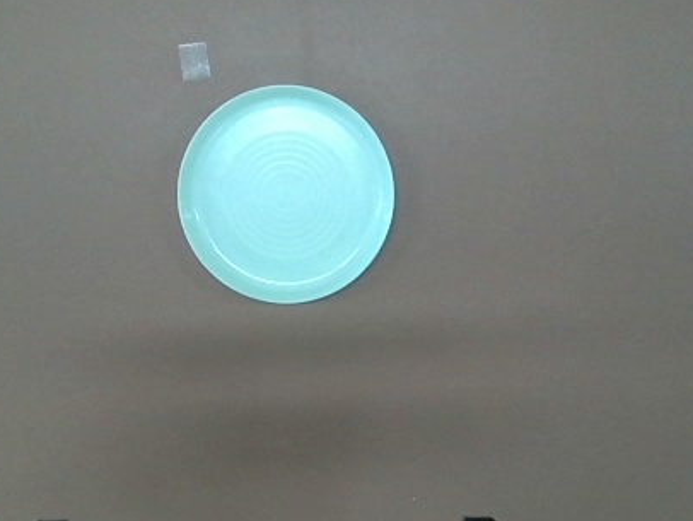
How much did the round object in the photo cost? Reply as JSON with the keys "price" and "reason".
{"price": null, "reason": "The price can't be told from the photo."}
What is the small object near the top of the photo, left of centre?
It is a small, roughly square piece of clear or whitish tape.
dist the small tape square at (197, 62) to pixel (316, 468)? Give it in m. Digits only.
0.379
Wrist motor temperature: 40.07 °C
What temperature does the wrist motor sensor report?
40.07 °C
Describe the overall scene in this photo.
A round, pale green plate rests on a plain grey-brown surface, with a small piece of tape stuck nearby. Soft shadows fall across the lower part of the surface, and small dark shapes peek in at the bottom edge. The rest of the surface is mostly bare.
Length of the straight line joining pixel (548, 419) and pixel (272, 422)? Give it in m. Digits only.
0.255
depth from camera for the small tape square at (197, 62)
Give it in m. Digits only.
0.561
